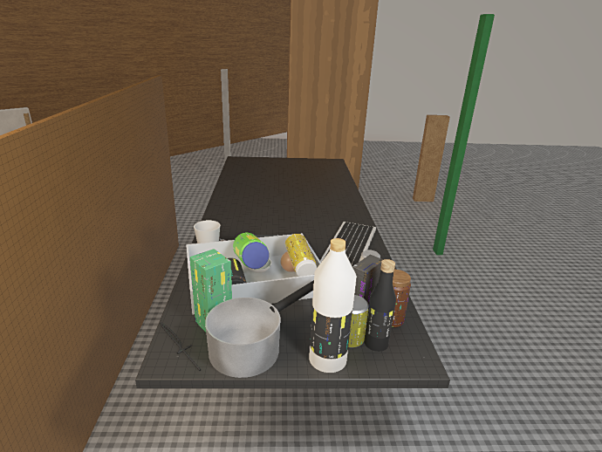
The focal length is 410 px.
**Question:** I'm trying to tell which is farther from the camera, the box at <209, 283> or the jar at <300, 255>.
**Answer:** My answer is the jar.

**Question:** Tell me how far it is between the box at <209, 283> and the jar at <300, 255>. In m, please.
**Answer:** It comes to 0.307 metres.

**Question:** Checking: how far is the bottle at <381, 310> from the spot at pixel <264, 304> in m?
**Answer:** Estimated: 0.280 metres.

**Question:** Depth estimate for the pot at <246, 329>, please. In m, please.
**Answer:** It's about 1.043 metres away.

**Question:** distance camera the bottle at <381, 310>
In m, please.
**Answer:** About 0.945 metres.

